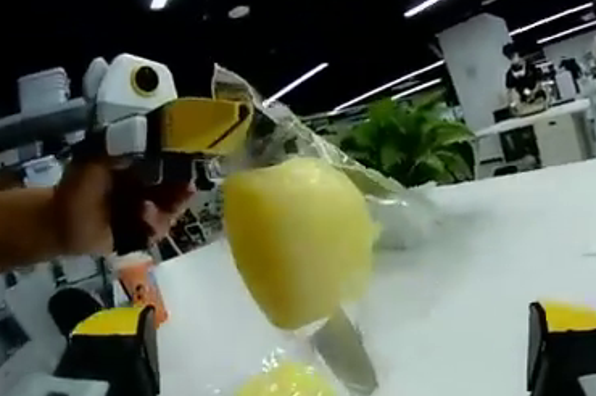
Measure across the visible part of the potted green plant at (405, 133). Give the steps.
Physical size ≈ 17.3 cm
Endpoints: (403, 103), (411, 185)
Size in pixels = √((411 - 403)² + (185 - 103)²) = 82 px
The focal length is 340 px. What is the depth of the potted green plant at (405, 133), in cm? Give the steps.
Distance = focal length · physical size / size in pixels = 340 · 17.3 / 82 = 71.7 cm
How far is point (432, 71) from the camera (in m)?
5.42
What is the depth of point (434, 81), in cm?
539.8
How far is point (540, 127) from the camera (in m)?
2.70
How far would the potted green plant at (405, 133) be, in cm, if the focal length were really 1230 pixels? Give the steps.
Distance = focal length · physical size / size in pixels = 1230 · 17.3 / 82 = 259.5 cm
